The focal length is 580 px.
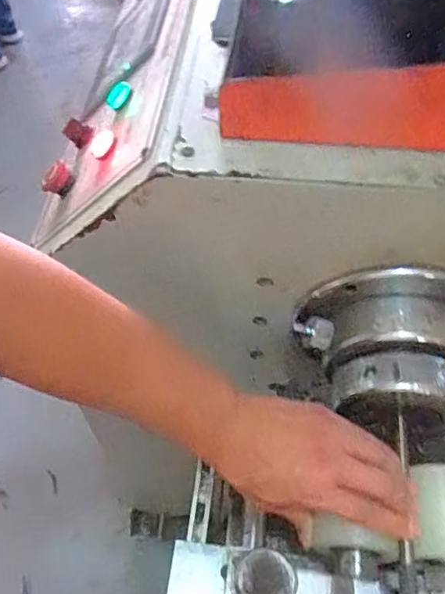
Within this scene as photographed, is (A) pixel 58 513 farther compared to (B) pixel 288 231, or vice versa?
(A) pixel 58 513

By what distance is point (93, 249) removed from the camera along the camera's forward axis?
0.526 meters

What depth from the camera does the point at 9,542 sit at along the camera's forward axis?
1341mm

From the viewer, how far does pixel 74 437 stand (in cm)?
145.7

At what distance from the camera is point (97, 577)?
4.160ft

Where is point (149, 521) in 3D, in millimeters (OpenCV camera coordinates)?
(-168, 515, 1314)

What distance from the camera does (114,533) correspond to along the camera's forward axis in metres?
1.318

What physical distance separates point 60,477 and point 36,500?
3.03 inches

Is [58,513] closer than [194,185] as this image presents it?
No

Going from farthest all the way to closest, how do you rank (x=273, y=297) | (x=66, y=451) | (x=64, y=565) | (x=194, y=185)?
(x=66, y=451), (x=64, y=565), (x=273, y=297), (x=194, y=185)

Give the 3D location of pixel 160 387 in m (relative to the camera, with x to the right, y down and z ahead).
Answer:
(-0.044, 0.063, 0.404)

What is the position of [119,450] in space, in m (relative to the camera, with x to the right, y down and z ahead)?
(-0.258, 0.382, 1.422)

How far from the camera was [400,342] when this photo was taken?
0.502 m

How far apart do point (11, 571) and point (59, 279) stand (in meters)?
1.198

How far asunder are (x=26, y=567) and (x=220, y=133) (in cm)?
121.2

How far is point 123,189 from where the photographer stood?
489 millimetres

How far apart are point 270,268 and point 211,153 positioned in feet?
0.414

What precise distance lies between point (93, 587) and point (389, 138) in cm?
118.6

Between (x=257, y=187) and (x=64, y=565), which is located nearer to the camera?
(x=257, y=187)

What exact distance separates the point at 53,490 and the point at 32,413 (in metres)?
0.212

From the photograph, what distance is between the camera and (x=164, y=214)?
47.6cm

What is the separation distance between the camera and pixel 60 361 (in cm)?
36.6

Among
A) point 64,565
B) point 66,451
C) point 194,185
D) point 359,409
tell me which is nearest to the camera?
point 194,185
